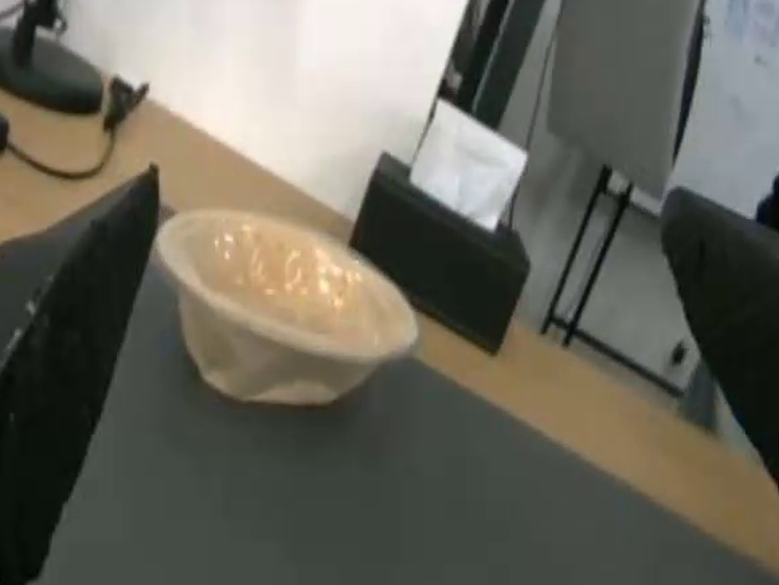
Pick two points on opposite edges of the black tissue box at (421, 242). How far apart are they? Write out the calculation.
Real span ~ 19.3 cm
Opposite edges: (362, 206), (517, 301)
Apparent span = sqrt((517 - 362)**2 + (301 - 206)**2) = 182 px
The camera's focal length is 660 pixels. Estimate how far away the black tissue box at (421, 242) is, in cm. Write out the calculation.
Depth = focal length * real span / apparent span = 660 * 19.3 / 182 = 70.0 cm
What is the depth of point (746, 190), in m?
2.663
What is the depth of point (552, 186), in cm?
307.3
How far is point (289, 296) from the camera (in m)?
0.524
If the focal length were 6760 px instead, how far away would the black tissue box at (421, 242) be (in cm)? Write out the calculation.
Depth = focal length * real span / apparent span = 6760 * 19.3 / 182 = 716.9 cm
